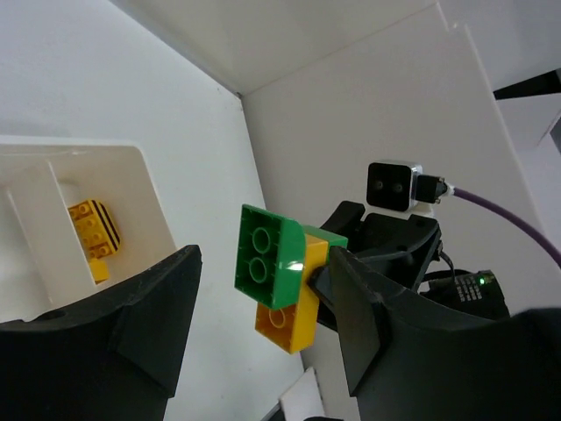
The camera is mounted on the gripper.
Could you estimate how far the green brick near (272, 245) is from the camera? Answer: Around 17.1 centimeters
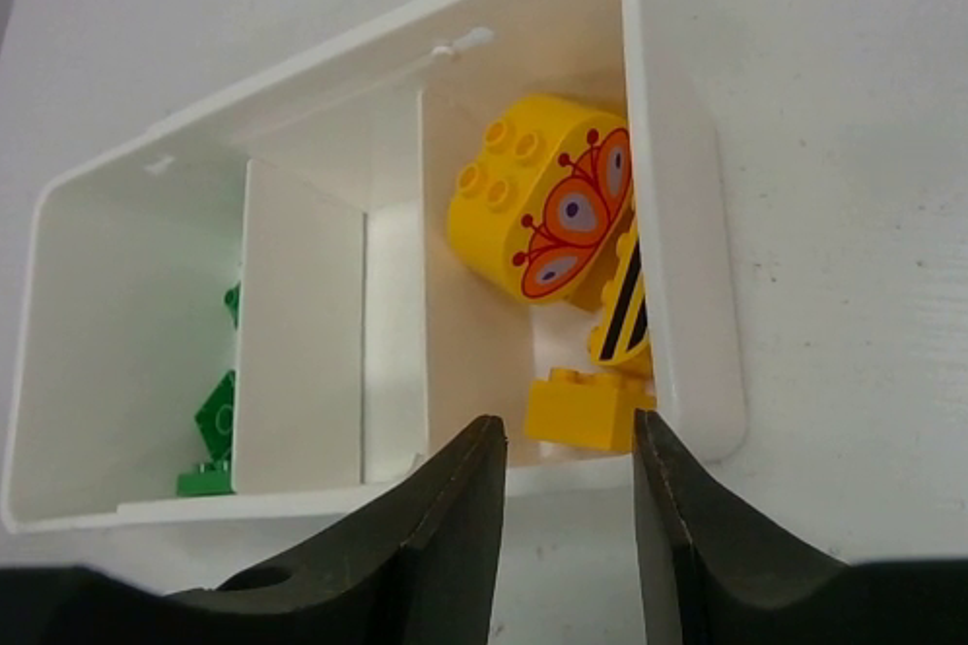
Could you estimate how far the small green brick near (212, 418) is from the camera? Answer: Around 34.3 centimeters
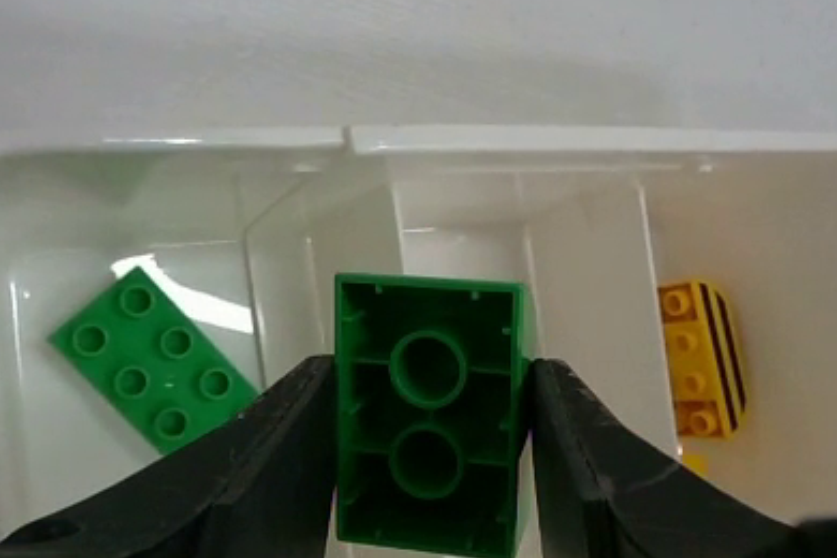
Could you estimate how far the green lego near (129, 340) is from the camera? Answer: Around 23.2 centimeters
